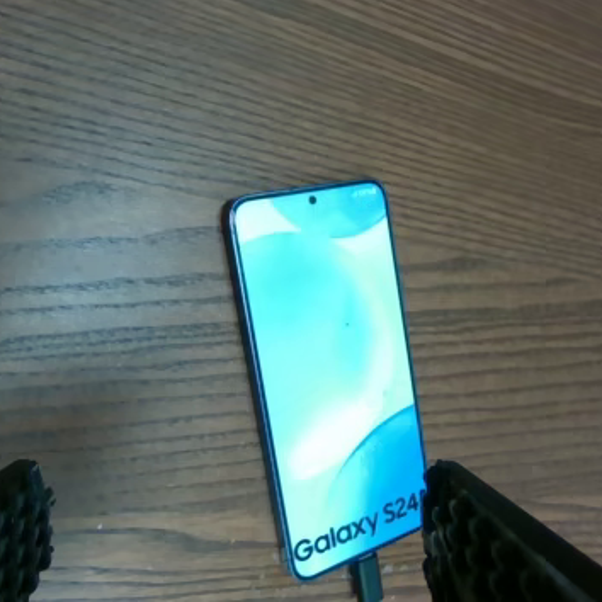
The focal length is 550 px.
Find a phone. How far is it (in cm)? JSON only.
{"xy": [315, 276], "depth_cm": 22.7}
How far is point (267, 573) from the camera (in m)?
0.229
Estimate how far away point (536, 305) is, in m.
0.291
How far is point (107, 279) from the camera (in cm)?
20.3
